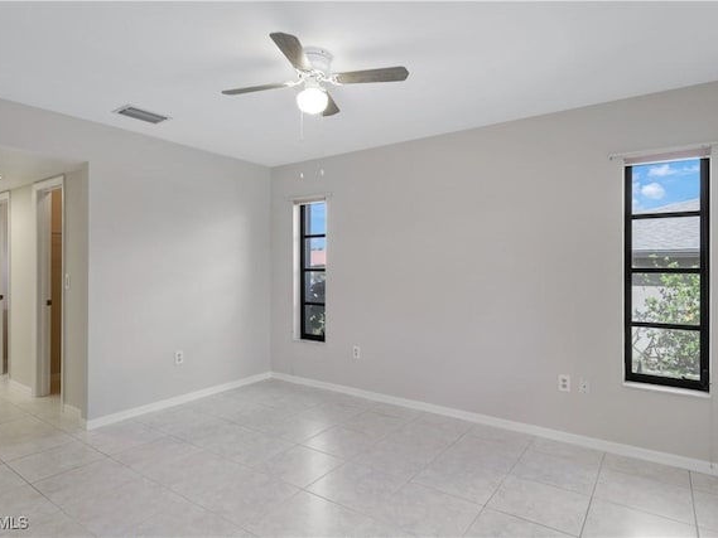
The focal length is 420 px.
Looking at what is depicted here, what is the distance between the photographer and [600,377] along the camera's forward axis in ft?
10.7

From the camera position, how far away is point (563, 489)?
268 cm

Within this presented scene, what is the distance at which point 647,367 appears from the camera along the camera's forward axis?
3214 mm

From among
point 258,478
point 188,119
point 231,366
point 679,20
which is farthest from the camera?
point 231,366

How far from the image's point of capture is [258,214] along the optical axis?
5127mm

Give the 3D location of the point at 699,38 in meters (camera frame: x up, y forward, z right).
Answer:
(1.26, 2.37, 1.85)

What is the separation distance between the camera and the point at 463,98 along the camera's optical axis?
3175mm

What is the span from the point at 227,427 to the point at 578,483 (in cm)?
266

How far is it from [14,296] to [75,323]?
1.67 m

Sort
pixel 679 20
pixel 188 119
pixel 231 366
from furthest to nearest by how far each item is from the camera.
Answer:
1. pixel 231 366
2. pixel 188 119
3. pixel 679 20

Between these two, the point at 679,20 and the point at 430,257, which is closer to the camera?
the point at 679,20

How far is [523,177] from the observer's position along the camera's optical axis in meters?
3.61

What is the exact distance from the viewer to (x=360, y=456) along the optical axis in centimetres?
308

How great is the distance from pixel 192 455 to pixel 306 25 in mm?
2914

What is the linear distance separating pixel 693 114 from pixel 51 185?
17.7 feet

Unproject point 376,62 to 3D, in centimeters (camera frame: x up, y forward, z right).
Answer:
(126, 259, 11)

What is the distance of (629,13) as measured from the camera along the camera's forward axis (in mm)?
2138

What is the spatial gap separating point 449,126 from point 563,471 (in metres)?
2.84

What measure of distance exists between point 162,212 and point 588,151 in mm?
3785

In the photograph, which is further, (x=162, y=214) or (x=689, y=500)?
(x=162, y=214)

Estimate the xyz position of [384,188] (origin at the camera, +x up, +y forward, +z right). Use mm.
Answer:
(830, 4363, 254)

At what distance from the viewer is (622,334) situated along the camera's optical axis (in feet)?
10.5

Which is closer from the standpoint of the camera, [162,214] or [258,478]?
[258,478]
